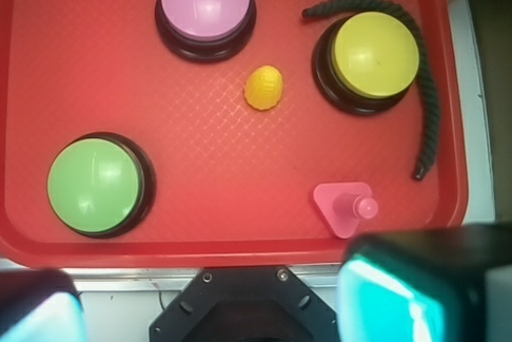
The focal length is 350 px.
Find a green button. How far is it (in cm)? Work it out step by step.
Pixel: (93, 179)
Endpoints: (60, 218), (126, 152)
Span in pixels = √((126 - 60)² + (218 - 152)²) = 93 px
Real span ≈ 6.8 cm
Depth = focal length × real span / span in pixels = 350 × 6.8 / 93 = 25.6 cm
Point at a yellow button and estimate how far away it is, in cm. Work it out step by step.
Pixel: (374, 51)
Endpoints: (336, 35), (415, 75)
Span in pixels = √((415 - 336)² + (75 - 35)²) = 89 px
Real span ≈ 7.0 cm
Depth = focal length × real span / span in pixels = 350 × 7.0 / 89 = 27.5 cm
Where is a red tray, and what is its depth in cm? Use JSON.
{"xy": [77, 63], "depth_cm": 29.3}
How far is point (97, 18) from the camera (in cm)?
29.7
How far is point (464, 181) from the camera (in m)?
0.275
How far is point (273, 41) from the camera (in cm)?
29.7
